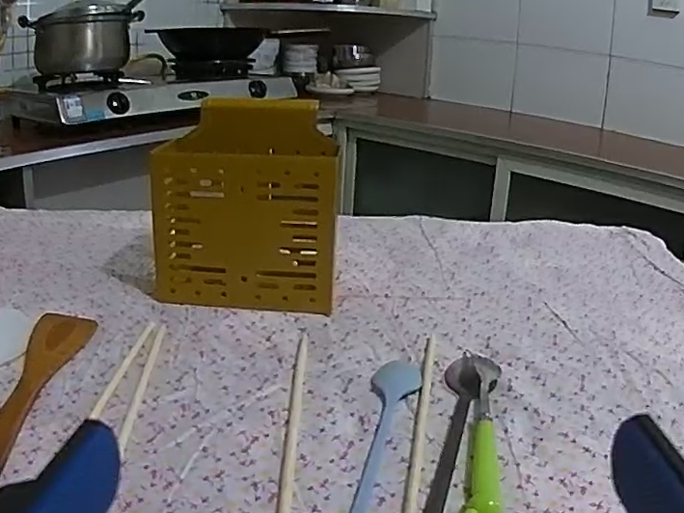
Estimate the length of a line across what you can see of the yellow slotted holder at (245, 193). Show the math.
Real span ≈ 15.2 cm
Opposite edges: (152, 199), (337, 208)
Apparent span = √((337 - 152)² + (208 - 199)²) = 185 px
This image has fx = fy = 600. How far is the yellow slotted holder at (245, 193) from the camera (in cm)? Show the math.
Distance = focal length · real span / apparent span = 600 · 15.2 / 185 = 49.3 cm
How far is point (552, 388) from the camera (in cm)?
39.7
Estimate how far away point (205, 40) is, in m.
1.502
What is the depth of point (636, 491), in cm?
9.6
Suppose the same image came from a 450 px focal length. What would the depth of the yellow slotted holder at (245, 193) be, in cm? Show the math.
Distance = focal length · real span / apparent span = 450 · 15.2 / 185 = 37.0 cm
